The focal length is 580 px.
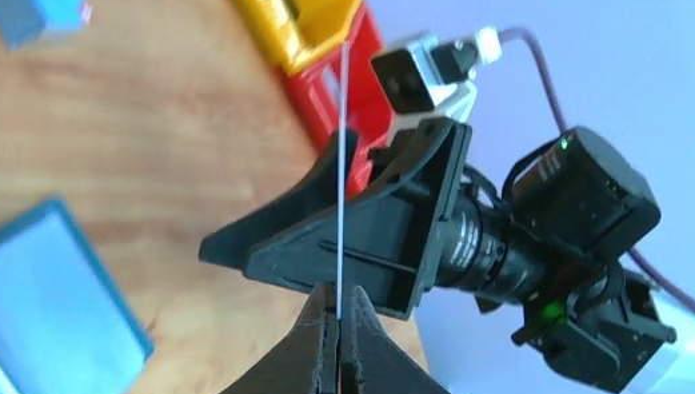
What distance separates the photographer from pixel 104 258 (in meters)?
0.33

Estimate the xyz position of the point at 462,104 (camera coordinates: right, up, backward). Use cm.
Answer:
(6.5, 5.2, -33.0)

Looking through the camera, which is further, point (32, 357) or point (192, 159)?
point (192, 159)

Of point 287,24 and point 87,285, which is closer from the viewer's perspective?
point 87,285

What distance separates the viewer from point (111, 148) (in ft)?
1.17

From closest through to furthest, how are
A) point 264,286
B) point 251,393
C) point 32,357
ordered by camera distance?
point 251,393 < point 32,357 < point 264,286

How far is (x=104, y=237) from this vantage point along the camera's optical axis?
0.33m

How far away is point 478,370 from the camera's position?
0.82 m

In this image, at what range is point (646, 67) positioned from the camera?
0.74 m

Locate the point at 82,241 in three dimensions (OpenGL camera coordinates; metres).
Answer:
(-0.140, -0.023, -0.301)

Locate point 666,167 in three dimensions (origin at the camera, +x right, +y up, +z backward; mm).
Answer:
(403, 37, -731)

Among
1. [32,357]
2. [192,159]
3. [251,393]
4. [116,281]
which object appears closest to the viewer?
[251,393]

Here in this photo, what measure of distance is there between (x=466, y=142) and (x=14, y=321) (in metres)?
0.22

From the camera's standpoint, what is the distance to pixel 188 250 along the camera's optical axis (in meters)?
0.40

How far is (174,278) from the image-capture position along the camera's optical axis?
14.75 inches

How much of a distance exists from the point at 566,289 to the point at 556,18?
1.811 feet

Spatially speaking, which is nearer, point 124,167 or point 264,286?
point 124,167

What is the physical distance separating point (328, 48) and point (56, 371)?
418mm

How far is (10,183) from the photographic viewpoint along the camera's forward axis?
0.935ft

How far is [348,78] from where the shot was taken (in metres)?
0.75

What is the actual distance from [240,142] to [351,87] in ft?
0.94

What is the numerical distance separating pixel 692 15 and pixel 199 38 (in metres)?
0.60

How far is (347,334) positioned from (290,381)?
0.079ft
